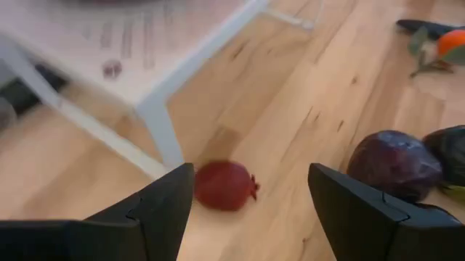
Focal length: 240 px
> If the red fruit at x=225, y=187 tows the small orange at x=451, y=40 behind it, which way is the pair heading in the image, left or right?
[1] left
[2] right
[1]
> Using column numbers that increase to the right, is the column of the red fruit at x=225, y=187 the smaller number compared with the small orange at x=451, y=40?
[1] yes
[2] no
[1]
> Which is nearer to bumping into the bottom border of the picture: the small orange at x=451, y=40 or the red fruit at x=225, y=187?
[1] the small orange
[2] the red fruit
[2]
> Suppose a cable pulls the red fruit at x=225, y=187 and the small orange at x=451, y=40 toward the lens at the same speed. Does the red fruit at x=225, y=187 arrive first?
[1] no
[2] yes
[2]
